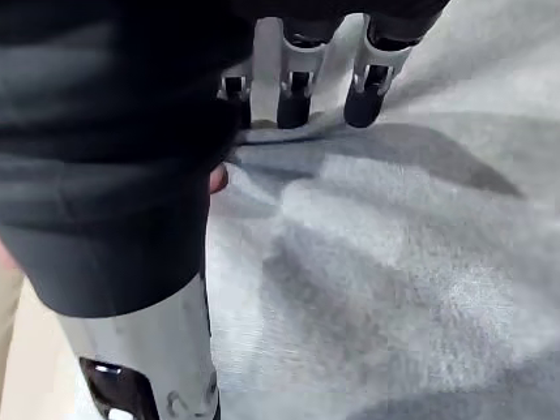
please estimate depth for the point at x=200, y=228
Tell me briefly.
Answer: The distance from the camera to the point at x=200, y=228 is 0.063 metres.
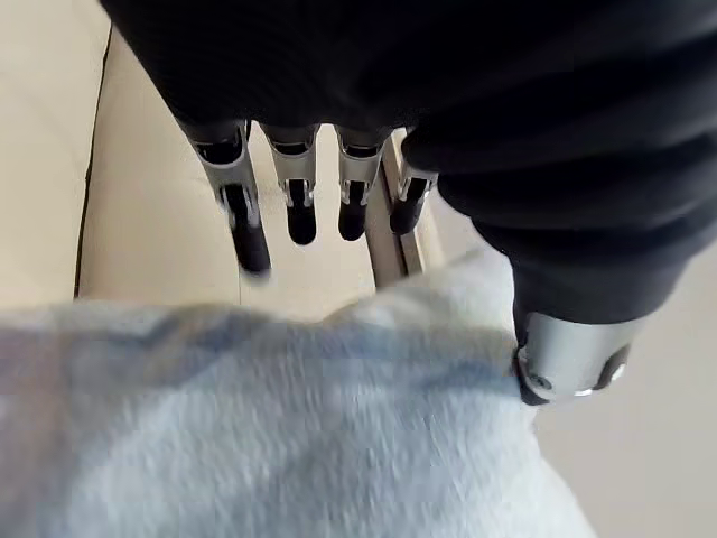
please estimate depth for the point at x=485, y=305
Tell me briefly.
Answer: The distance from the camera to the point at x=485, y=305 is 0.144 metres.
